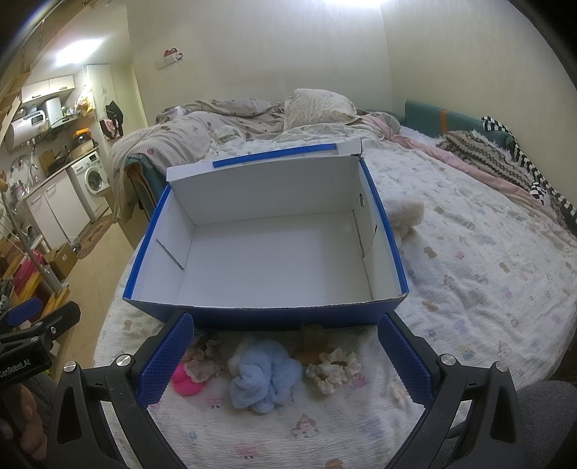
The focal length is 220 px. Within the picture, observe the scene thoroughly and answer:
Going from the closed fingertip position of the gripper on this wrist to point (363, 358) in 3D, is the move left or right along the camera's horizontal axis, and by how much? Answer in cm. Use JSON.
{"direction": "right", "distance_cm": 9.6}

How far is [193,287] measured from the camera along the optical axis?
1.176 ft

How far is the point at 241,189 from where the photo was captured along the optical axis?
366 millimetres

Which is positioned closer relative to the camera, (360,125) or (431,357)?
(431,357)

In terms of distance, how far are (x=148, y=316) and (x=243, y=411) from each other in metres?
0.238

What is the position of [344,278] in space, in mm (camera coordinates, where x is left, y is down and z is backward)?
(-89, 43, -332)

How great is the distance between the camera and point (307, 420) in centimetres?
19.5

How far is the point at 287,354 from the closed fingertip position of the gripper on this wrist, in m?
0.144

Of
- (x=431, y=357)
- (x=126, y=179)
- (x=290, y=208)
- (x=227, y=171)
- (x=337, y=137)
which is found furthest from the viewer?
(x=337, y=137)

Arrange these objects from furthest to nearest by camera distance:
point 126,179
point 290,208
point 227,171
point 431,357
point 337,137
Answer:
1. point 337,137
2. point 126,179
3. point 290,208
4. point 227,171
5. point 431,357

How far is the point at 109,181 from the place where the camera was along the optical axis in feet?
2.416

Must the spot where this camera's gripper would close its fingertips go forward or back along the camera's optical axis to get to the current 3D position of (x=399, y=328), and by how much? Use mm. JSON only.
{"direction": "back", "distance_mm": 44}

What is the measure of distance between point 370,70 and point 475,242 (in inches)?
68.95

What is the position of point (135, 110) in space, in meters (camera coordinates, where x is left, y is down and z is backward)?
(2.564, -2.374, -2.540)

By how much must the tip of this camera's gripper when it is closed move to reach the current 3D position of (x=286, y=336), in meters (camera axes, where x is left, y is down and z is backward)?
(0.001, 0.081, -0.159)

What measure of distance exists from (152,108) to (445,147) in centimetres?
207.9

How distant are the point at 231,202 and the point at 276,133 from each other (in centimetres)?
103.0

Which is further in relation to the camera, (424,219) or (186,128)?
(186,128)

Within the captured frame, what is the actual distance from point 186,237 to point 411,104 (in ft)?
5.307

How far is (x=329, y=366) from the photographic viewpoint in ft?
0.726

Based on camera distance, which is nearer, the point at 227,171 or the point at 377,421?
the point at 377,421

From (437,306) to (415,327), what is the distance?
0.186 feet

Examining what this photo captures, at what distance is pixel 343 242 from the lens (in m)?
0.367

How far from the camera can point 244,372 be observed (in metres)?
0.207

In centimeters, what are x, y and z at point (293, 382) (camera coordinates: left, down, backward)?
(-0.7, 14.6, -21.4)

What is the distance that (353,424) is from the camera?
0.182 metres

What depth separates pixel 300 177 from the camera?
0.348m
